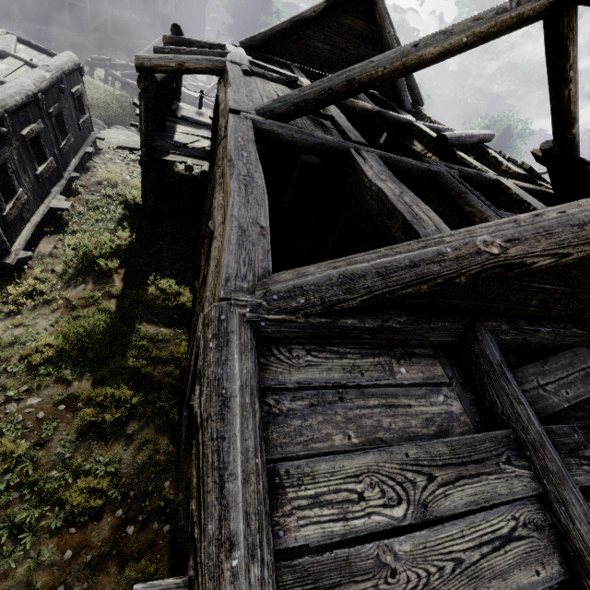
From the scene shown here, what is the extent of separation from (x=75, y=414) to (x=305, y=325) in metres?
6.26

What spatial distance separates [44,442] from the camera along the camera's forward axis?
5.68m

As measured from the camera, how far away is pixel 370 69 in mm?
4984

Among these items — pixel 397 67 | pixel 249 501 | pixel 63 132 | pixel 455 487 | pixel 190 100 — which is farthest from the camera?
pixel 190 100

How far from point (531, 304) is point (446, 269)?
1.33m

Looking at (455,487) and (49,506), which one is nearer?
(455,487)

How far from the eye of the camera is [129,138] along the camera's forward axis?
1616 cm

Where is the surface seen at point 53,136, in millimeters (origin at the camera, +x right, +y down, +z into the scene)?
(-8293, -5439, 10148)

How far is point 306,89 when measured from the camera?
16.8 ft

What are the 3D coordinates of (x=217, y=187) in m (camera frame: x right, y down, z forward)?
(-1.08, -1.49, 4.08)

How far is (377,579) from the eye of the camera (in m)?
1.52

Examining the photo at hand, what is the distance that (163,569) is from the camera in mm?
4836

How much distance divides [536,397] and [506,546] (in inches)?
50.2

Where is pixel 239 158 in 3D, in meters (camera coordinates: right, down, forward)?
(-0.69, -1.70, 3.66)

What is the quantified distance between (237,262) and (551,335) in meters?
3.18

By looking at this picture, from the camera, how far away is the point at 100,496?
17.5 feet

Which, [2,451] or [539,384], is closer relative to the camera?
[539,384]

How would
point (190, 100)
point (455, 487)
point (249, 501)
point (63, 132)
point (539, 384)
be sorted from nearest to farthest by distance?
point (249, 501) → point (455, 487) → point (539, 384) → point (63, 132) → point (190, 100)

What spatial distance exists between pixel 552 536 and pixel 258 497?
1939 mm

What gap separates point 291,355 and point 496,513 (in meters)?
1.61

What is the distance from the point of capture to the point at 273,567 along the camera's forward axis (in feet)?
4.58

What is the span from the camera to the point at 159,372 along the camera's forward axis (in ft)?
23.7

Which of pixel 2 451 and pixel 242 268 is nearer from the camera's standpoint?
pixel 242 268
